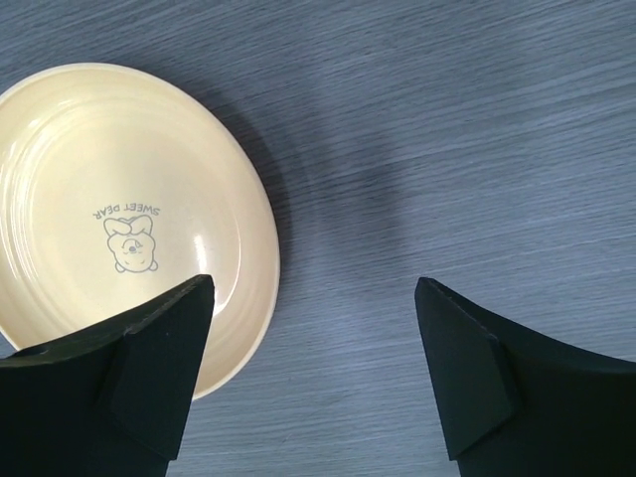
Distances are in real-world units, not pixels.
Distance between the spot at (399, 238) and the spot at (606, 232) please
A rough figure will do. 4 inches.
Please report the distance between the lens and the table located at (448, 148). A rough figure will do. 8 inches.
What's the distance between the table located at (448, 148) and the yellow plate located at (119, 218)? A rough figure will do. 7 inches.
the depth at the yellow plate located at (119, 218)? A rough figure will do. 9 inches.
